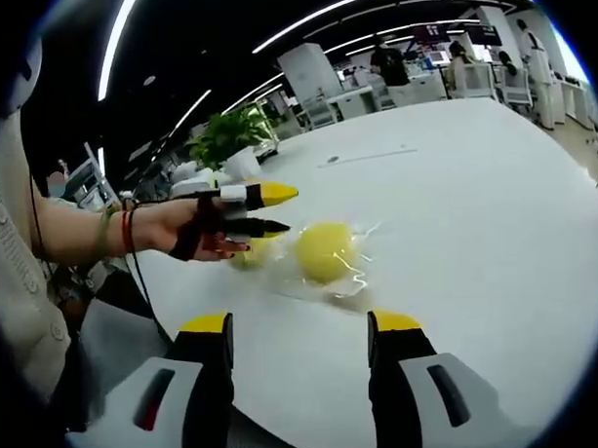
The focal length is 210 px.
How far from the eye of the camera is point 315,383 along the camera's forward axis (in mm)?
155

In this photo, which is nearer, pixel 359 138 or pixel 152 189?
pixel 359 138

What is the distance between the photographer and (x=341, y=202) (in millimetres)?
388

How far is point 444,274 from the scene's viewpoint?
7.04 inches

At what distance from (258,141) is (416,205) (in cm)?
70.6

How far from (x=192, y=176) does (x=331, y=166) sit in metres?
0.396

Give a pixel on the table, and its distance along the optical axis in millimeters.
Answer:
(474,189), 236 millimeters

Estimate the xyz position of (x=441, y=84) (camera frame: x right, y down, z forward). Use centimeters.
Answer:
(215.0, -212.2, 199.8)

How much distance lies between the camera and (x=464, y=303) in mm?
141

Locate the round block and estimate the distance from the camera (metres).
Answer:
[323, 249], 0.247 metres

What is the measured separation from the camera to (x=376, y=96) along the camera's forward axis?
8.246 feet

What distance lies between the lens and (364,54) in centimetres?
408.3

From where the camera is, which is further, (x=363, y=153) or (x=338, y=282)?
(x=363, y=153)

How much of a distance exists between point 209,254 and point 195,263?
0.256 meters

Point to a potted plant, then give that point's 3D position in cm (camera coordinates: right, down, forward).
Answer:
[230,136], at (-27.8, -35.6, 75.4)

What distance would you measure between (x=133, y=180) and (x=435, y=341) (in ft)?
21.877

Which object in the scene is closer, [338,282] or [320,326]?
[320,326]

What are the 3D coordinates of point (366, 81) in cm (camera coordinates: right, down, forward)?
(175.6, -374.6, 423.6)

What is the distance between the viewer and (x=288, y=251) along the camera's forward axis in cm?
34.4

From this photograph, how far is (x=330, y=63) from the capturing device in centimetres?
432.5
